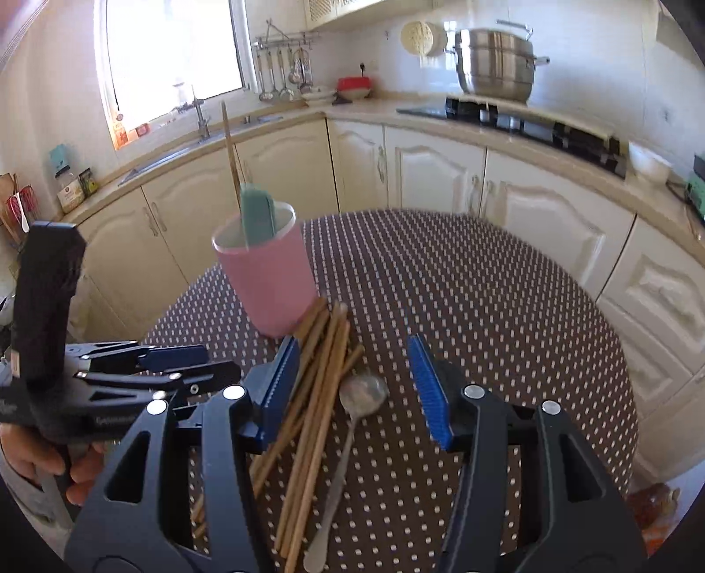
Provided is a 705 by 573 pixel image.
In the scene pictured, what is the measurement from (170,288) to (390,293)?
1170 millimetres

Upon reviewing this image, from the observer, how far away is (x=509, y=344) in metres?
0.230

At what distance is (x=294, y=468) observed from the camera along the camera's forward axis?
15.9 centimetres

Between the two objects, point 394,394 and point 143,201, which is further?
point 143,201

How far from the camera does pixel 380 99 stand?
133.8cm

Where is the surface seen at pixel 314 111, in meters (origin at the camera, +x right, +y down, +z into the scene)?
(-0.181, -0.732, 1.085)

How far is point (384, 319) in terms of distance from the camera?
0.900ft

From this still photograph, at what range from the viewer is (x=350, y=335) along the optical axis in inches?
10.38

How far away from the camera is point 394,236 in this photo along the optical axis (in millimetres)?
387

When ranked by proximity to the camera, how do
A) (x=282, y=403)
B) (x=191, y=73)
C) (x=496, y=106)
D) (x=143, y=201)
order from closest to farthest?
1. (x=282, y=403)
2. (x=496, y=106)
3. (x=143, y=201)
4. (x=191, y=73)

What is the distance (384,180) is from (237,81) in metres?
1.232

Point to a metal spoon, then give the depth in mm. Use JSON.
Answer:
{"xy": [359, 396], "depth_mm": 203}

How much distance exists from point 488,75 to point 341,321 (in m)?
0.861

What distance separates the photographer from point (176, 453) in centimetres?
5.1

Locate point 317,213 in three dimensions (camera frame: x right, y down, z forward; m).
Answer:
(-0.185, -0.296, 1.355)

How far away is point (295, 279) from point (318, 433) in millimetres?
132

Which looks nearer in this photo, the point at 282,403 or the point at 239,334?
the point at 282,403

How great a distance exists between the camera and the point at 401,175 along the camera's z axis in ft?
2.971
